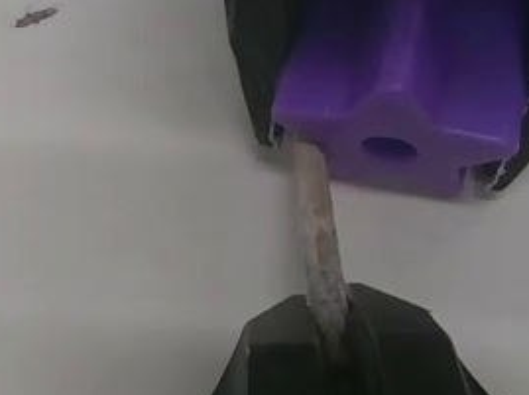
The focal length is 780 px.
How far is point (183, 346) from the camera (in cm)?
11.1
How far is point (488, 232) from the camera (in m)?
0.114
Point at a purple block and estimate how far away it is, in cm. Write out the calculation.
Position in the image: (406, 69)
Opposite edges: (303, 22), (523, 62)
Apparent span = √((523 - 303)² + (62 - 22)²) = 224 px
Actual span ≈ 2.9 cm
Distance = focal length · actual span / apparent span = 780 · 2.9 / 224 = 10.1 cm
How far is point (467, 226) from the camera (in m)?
0.114
